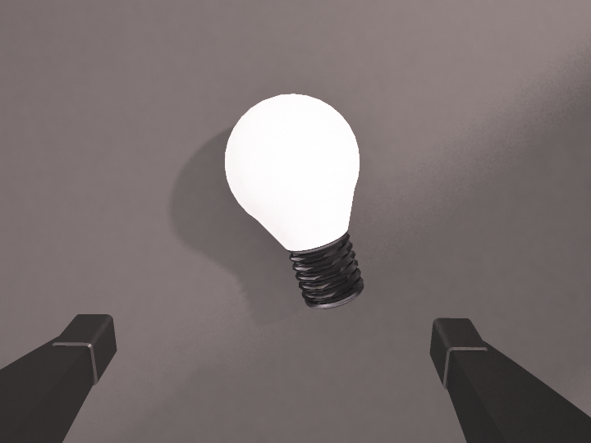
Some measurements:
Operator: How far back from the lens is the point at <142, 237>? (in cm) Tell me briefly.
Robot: Depth: 23.0cm.
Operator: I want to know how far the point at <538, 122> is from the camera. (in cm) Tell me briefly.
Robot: The camera is 21.2cm from the point at <538, 122>.
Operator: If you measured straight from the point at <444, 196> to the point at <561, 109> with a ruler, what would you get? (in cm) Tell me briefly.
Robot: The distance is about 5.8cm.
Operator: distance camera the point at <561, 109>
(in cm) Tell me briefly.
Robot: Somewhere near 21.0cm.
